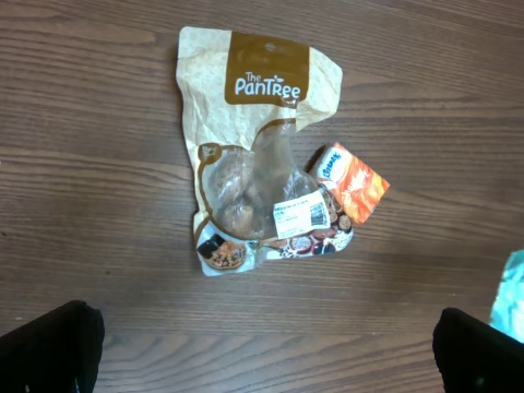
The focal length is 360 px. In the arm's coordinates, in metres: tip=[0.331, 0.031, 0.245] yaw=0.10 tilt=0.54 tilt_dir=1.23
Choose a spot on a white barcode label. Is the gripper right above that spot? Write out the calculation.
White barcode label: at (300, 214)
Where the gripper would land: (198, 240)
Gap right in the picture: about 0.085 m
Gap up in the picture: about 0.025 m
Picture right, in the arm's axes = (cos(yaw), sin(yaw)) = (cos(0.10), sin(0.10)) = (0.995, 0.100)
Picture up, in the arm's axes = (-sin(yaw), cos(yaw)) = (-0.100, 0.995)
Move = gap right * picture right + gap up * picture up = 0.085 * (0.995, 0.100) + 0.025 * (-0.100, 0.995) = (0.082, 0.033) m
New position = tip + move = (0.331, 0.031) + (0.082, 0.033) = (0.413, 0.064) m
Length of the move = sqrt(0.082^2 + 0.033^2) = 0.088 m
Lined up (within 0.02 m)? 0.088 >= 0.02, so no
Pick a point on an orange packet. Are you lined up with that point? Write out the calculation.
Orange packet: at (356, 186)
Where the gripper would land: (198, 240)
Gap right in the picture: about 0.152 m
Gap up in the picture: about 0.052 m
Picture right, in the arm's axes = (cos(yaw), sin(yaw)) = (cos(0.10), sin(0.10)) = (0.995, 0.100)
Picture up, in the arm's axes = (-sin(yaw), cos(yaw)) = (-0.100, 0.995)
Move = gap right * picture right + gap up * picture up = 0.152 * (0.995, 0.100) + 0.052 * (-0.100, 0.995) = (0.146, 0.067) m
New position = tip + move = (0.331, 0.031) + (0.146, 0.067) = (0.477, 0.098) m
Length of the move = sqrt(0.146^2 + 0.067^2) = 0.161 m
Lined up (within 0.02 m)? 0.161 >= 0.02, so no
